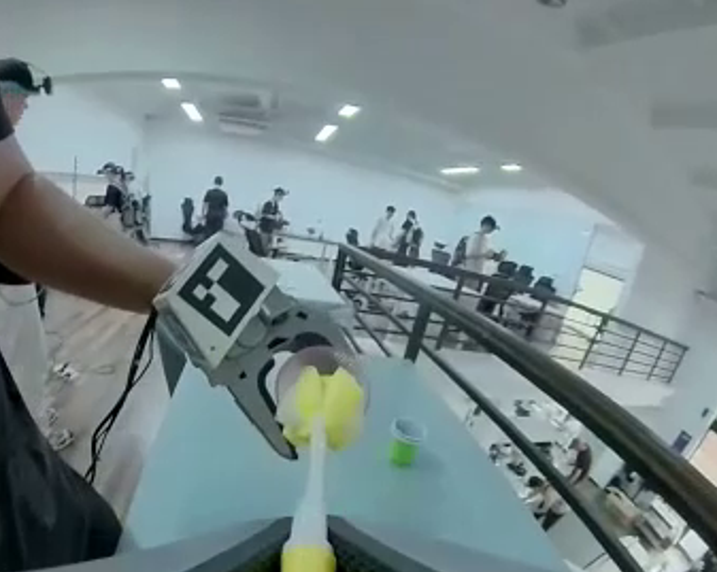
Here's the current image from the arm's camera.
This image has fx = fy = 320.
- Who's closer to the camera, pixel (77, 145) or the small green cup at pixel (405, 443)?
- The small green cup at pixel (405, 443), by the look of it.
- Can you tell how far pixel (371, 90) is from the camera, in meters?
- 2.578m, roughly.
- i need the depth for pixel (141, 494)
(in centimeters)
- I'd estimate 38.1cm.
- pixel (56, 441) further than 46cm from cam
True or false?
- true
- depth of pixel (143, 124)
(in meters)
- Its depth is about 4.816m.
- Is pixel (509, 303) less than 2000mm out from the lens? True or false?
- false
